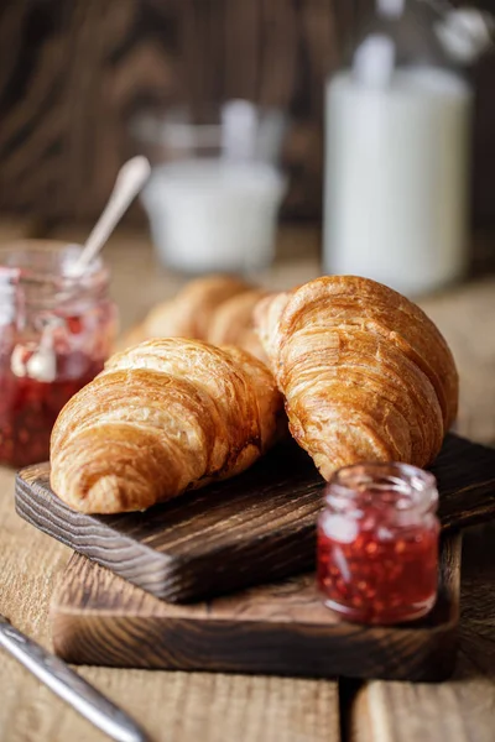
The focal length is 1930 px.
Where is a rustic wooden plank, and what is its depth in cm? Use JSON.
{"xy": [249, 628], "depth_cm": 66.1}
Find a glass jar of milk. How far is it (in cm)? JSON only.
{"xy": [214, 186], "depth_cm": 119.9}
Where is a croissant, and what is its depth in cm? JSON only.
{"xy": [162, 426], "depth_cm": 70.8}
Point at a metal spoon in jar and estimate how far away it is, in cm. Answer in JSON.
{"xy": [78, 270], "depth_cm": 89.0}
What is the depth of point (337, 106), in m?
1.176
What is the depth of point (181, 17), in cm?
133.7
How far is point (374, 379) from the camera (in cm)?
71.6
